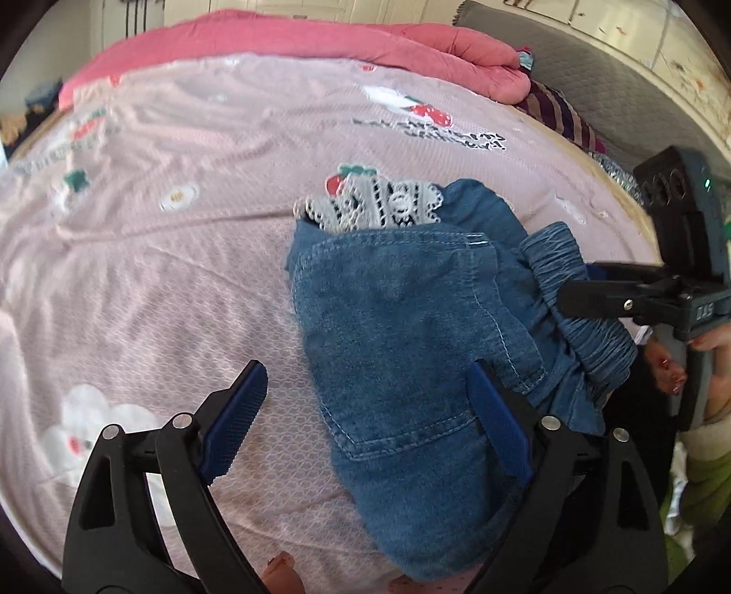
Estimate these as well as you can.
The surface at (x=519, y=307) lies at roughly 5 in from the camera.
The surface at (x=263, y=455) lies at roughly 4 in from the camera.
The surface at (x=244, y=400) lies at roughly 3 in from the camera.
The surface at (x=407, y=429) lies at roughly 4 in from the camera.
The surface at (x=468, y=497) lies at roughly 3 in from the camera.
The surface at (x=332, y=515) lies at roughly 4 in from the camera.
